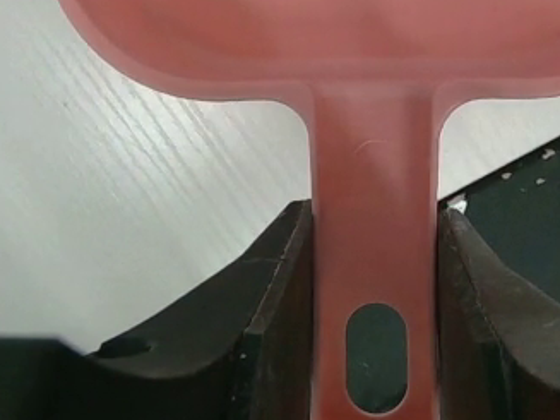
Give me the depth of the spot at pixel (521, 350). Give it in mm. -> Looks like 72 millimeters.
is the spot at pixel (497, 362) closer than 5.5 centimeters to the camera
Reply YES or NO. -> NO
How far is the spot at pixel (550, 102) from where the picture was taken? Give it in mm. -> Looks like 207 millimeters.
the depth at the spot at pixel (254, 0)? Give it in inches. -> Roughly 6.2 inches.
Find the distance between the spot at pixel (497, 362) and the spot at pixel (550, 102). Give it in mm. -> Straight line: 161 millimeters.
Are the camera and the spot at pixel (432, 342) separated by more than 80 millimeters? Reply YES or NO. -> YES
